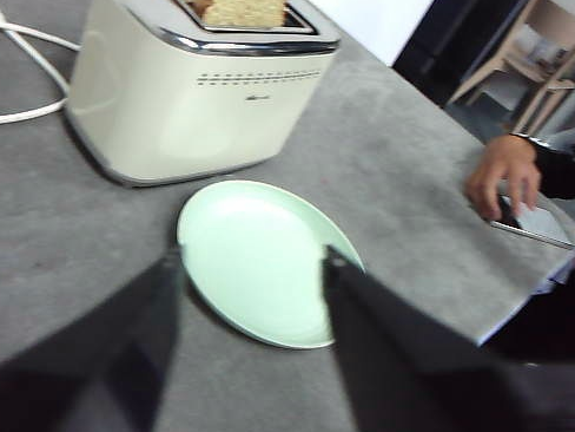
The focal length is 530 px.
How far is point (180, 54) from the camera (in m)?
0.438
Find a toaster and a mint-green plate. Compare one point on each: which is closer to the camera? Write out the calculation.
Toaster: pixel (176, 98), depth: about 46.5 cm
Mint-green plate: pixel (251, 237), depth: about 54.1 cm
Depths: 46.5 < 54.1
Answer: toaster
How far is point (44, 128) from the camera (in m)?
0.555
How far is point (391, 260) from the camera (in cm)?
62.3
